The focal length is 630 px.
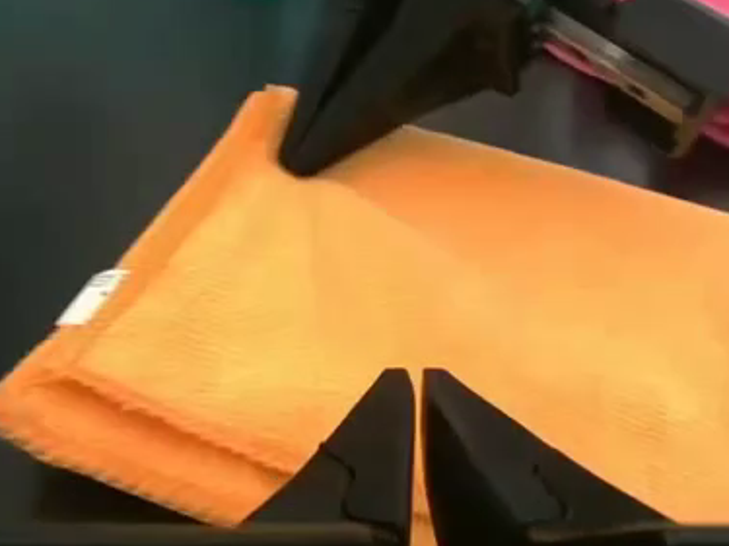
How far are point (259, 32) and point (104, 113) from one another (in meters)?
0.094

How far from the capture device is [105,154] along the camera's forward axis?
0.200 meters

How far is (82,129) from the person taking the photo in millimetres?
207

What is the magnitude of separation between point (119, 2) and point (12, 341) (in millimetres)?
192

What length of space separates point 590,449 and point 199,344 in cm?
9.3

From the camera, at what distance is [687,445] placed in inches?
5.91

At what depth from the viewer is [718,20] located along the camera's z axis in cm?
14.5

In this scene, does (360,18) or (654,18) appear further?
(360,18)

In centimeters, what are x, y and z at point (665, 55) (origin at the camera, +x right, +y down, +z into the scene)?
(7.1, -5.1, 15.0)

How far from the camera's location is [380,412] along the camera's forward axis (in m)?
0.085

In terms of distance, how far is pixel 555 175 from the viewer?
221 millimetres

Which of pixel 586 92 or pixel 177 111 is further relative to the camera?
pixel 586 92

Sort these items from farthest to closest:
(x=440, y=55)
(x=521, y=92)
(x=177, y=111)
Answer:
(x=521, y=92) → (x=177, y=111) → (x=440, y=55)

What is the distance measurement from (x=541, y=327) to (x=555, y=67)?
192 millimetres

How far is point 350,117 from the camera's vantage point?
0.188 meters

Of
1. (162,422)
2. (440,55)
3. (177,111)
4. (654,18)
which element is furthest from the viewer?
(177,111)

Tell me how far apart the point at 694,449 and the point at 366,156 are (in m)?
0.129

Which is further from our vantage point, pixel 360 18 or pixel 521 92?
pixel 521 92

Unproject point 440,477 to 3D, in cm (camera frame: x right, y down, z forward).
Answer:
(1.1, 2.9, 8.7)

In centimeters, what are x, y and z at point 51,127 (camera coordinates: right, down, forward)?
(-10.2, -4.7, 20.5)

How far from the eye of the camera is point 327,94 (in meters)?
0.188

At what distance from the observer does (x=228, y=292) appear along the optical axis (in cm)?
15.6

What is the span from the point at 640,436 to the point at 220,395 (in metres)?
0.099
